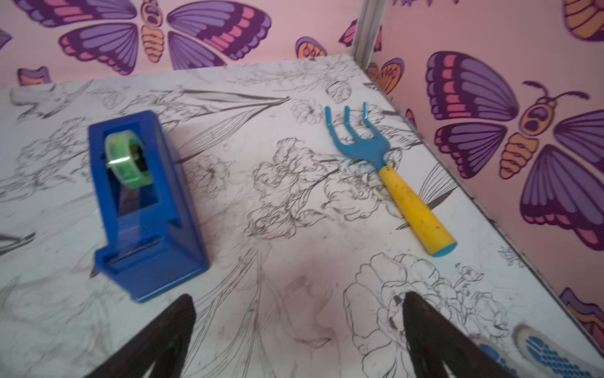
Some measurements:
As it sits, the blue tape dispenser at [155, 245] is 7.9cm tall.
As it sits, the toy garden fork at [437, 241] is 2.4cm tall.
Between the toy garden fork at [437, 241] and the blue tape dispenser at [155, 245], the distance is 23.1cm.
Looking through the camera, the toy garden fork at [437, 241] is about 19.5cm away.
